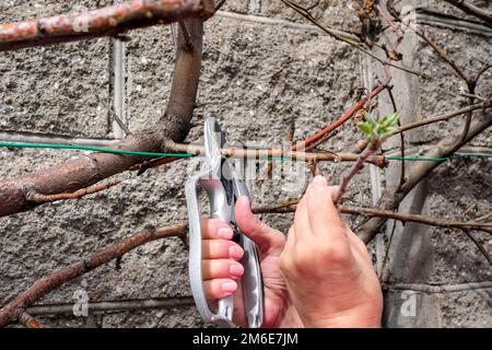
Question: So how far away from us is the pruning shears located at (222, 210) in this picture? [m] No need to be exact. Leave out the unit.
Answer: 0.78

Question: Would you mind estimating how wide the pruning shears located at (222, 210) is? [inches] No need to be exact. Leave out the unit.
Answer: 2

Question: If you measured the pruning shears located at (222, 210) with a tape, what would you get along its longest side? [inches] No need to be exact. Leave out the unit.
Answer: 8

